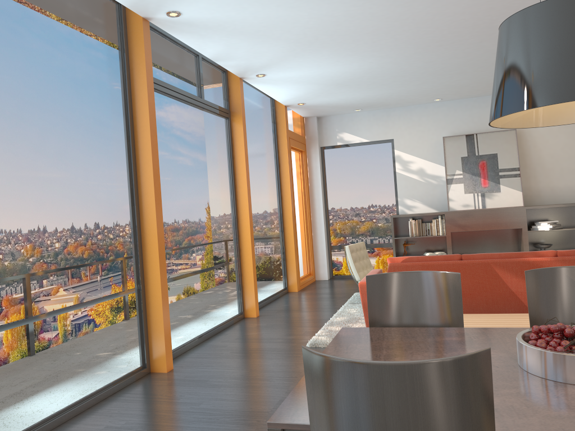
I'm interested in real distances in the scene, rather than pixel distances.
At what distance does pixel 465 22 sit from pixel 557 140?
4.43m

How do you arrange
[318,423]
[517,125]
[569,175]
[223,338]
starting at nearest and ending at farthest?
[318,423] < [517,125] < [223,338] < [569,175]

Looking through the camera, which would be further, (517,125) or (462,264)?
(462,264)

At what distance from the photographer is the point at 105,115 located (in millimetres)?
4124

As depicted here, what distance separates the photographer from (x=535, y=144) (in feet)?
28.1

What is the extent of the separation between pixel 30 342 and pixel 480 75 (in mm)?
6701

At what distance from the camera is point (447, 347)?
211 cm

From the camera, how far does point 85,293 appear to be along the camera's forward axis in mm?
3746

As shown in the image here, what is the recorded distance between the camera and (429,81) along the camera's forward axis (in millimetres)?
7424

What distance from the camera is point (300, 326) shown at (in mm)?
5782

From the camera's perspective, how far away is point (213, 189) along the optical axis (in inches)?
236

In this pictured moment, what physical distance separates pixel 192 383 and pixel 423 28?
4119mm

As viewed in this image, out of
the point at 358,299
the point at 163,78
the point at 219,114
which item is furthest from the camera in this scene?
the point at 358,299

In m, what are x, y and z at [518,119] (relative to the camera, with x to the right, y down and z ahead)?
(0.93, -0.37, 2.01)

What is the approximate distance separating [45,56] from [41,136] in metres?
0.58

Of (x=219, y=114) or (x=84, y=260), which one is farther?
(x=219, y=114)

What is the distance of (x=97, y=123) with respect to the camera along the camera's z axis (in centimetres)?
401

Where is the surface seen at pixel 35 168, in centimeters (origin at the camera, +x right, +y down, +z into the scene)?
(-170, -29, 337)

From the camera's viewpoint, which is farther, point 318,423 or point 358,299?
point 358,299

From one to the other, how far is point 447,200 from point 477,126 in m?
1.40

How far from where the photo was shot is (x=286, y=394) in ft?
12.0

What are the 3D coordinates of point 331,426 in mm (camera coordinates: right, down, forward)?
(111, 542, 1250)

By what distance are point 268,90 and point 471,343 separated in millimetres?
5777
